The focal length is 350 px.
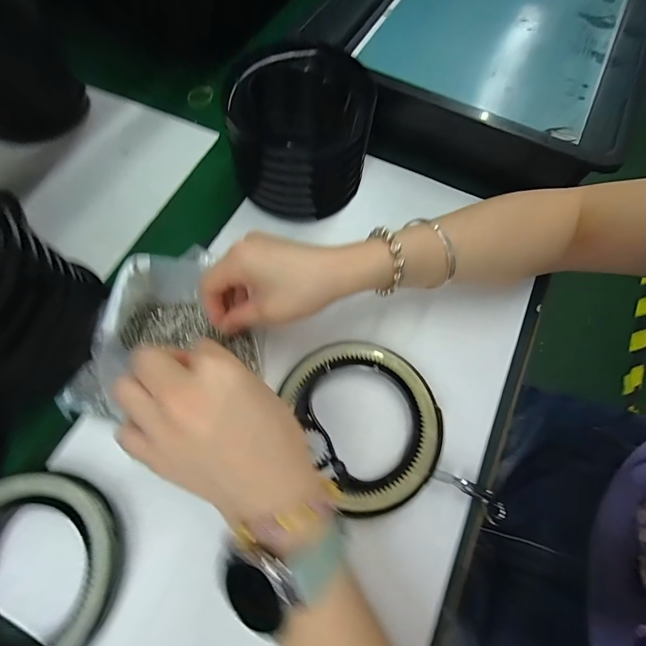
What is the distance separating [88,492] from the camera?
255 millimetres

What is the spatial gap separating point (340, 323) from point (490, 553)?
27.7 cm

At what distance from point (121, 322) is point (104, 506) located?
0.136 metres

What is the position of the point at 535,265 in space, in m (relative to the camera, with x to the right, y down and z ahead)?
(0.177, -0.048, 0.288)

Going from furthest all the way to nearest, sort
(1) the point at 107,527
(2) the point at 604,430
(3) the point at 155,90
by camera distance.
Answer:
(3) the point at 155,90 > (2) the point at 604,430 > (1) the point at 107,527

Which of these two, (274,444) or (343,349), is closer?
(274,444)

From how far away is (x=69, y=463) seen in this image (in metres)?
0.259

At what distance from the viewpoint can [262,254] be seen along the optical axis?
23.2 cm

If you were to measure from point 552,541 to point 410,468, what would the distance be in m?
0.180

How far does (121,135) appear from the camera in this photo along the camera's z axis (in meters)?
0.423

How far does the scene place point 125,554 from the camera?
249 millimetres

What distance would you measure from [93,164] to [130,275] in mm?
257

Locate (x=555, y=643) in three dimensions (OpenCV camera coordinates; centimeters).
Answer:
(20.1, 27.7, 29.8)

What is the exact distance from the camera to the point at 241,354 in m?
0.297

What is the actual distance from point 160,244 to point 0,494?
0.281 meters

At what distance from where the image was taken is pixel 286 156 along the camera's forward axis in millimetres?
291

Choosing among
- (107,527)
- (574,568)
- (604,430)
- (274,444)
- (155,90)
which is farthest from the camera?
(155,90)

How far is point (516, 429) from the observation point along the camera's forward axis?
16.22 inches

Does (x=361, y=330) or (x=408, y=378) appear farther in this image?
(x=361, y=330)

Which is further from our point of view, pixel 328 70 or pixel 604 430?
pixel 604 430

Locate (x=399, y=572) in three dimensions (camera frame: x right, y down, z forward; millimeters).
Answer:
(55, 179, 248)

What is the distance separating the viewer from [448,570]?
252 mm

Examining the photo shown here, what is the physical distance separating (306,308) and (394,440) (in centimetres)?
14.1
